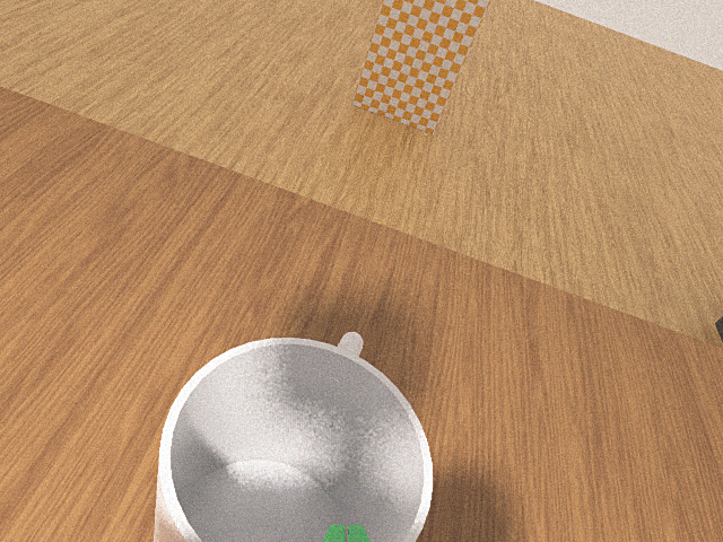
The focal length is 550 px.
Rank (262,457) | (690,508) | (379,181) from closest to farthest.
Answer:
(262,457) → (690,508) → (379,181)

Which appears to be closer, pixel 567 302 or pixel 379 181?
pixel 567 302

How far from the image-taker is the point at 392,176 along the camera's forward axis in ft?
6.037

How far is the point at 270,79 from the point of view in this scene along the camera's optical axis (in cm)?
208.2

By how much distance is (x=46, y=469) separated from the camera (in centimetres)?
23.8

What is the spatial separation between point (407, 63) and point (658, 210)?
1.165m

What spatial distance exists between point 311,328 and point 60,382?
5.48 inches

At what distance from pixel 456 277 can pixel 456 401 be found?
112mm

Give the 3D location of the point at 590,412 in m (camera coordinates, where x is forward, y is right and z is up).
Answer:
(0.355, 0.147, -0.091)

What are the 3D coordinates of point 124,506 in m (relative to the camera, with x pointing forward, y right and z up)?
(0.237, -0.104, -0.103)

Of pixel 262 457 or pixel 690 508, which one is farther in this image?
pixel 690 508

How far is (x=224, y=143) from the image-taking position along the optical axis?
1699mm

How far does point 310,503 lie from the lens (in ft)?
0.846

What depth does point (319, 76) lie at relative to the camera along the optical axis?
221.8 cm

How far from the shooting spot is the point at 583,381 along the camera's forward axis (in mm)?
374

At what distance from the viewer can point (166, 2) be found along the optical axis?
2305 millimetres

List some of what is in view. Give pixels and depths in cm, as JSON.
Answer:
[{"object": "mug", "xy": [292, 448], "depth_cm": 25.7}]

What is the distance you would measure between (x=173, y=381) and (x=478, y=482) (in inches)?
6.76
